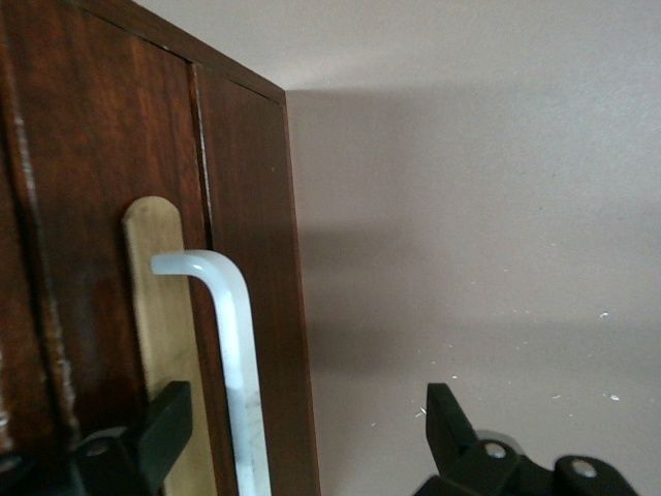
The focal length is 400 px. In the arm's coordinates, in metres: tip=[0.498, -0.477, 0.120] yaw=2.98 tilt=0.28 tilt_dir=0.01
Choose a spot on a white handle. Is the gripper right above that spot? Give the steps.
White handle: at (234, 363)
Where the gripper would land: (368, 314)
Error right in the picture ≈ -0.016 m
Error up in the picture ≈ 0.029 m, ignoring height (the point only appears below the landing spot because of the viewpoint)
Picture right, in the arm's axes = (cos(yaw), sin(yaw)) = (cos(2.98), sin(2.98)) = (-0.987, 0.161)
Picture up, in the arm's axes = (-sin(yaw), cos(yaw)) = (-0.161, -0.987)
Move = error right × picture right + error up × picture up = -0.016 × (-0.987, 0.161) + 0.029 × (-0.161, -0.987) = (0.011, -0.031) m
New position = tip + move = (0.498, -0.477) + (0.011, -0.031) = (0.509, -0.508) m
Distance to move = √(0.011² + (-0.031)²) = 0.033 m
Lined up (within 0.02 m)? 0.033 ≥ 0.02, so no
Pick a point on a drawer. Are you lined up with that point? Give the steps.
Drawer: at (166, 342)
Where the gripper would land: (368, 314)
Error right in the picture ≈ -0.046 m
Error up in the picture ≈ 0.032 m, ignoring height (the point only appears below the landing spot because of the viewpoint)
Picture right, in the arm's axes = (cos(yaw), sin(yaw)) = (cos(2.98), sin(2.98)) = (-0.987, 0.161)
Picture up, in the arm's axes = (-sin(yaw), cos(yaw)) = (-0.161, -0.987)
Move = error right × picture right + error up × picture up = -0.046 × (-0.987, 0.161) + 0.032 × (-0.161, -0.987) = (0.040, -0.039) m
New position = tip + move = (0.498, -0.477) + (0.040, -0.039) = (0.538, -0.516) m
Distance to move = √(0.040² + (-0.039)²) = 0.056 m
Lined up (within 0.02 m)? 0.056 ≥ 0.02, so no
